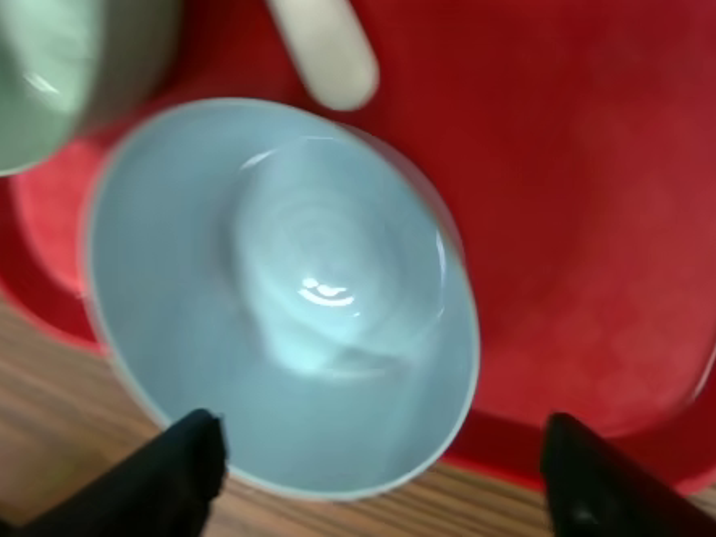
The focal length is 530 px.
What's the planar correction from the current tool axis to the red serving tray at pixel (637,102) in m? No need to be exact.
It needs 0.07 m to the right and 0.05 m up.

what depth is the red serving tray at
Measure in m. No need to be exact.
Roughly 0.14 m.

